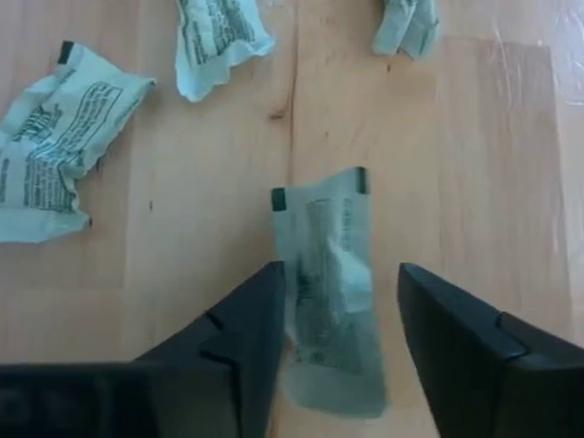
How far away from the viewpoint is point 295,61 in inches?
4.63

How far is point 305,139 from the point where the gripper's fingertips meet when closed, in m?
0.04

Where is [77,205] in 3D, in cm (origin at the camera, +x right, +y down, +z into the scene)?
(-5.3, -0.3, 10.1)

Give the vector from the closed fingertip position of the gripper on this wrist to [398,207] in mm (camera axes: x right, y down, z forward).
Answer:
(15, -21, 8)

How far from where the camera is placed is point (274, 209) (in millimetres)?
110

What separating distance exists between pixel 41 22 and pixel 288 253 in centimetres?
9.2

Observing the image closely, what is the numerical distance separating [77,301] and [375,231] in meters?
0.08

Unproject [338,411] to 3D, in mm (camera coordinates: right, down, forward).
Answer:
(12, 47, 96)

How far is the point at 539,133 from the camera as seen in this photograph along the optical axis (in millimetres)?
124

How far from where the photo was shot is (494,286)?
0.12m

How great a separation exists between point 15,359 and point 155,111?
7.2cm

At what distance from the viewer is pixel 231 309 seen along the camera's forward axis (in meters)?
0.08

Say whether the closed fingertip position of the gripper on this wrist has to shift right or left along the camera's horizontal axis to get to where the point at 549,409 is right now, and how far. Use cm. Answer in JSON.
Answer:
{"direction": "right", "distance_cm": 1.6}

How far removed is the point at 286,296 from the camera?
0.330 feet

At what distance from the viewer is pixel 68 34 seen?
11.1 centimetres

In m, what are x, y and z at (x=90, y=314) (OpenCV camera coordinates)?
(-0.051, 0.025, 0.104)

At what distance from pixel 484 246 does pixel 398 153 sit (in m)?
0.04

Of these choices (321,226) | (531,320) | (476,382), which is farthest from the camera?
(531,320)

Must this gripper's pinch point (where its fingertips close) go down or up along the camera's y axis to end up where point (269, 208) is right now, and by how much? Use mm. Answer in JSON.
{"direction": "up", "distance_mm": 21}

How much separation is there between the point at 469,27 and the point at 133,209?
11.8 cm

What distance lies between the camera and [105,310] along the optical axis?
10.5cm

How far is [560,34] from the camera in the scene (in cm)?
12.9

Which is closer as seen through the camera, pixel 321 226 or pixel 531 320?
pixel 321 226

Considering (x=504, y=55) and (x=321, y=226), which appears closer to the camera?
(x=321, y=226)

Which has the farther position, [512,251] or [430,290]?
[512,251]

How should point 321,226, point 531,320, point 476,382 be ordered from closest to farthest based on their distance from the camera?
point 476,382, point 321,226, point 531,320

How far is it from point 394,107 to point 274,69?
3.8 centimetres
